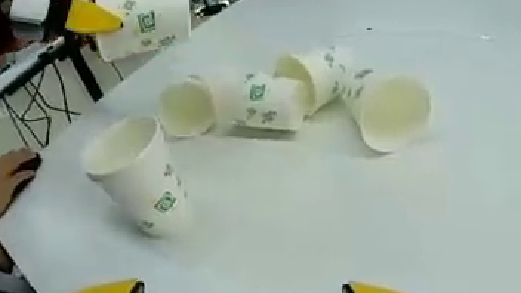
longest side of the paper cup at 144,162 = 11 cm
